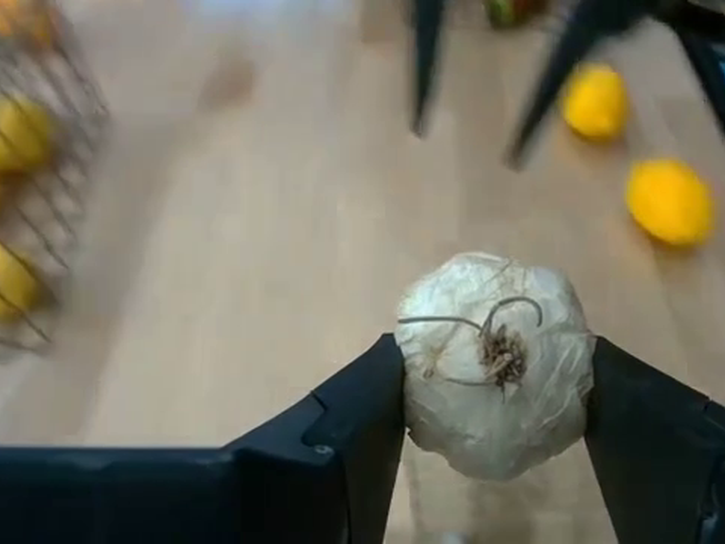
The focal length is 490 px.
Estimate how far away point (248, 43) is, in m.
0.496
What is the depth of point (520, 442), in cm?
8.9
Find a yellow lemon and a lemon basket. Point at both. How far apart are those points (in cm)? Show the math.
Yellow lemon: at (669, 198), depth ≈ 33.9 cm
Lemon basket: at (29, 112), depth ≈ 38.7 cm
Difference across the image ≈ 49.4 cm
Depth difference = 38.7 − 33.9 = 4.8 cm
Distance = √(difference across the image² + depth difference²) = √(49.4² + 4.8²) = 49.6 cm
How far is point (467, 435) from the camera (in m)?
0.089
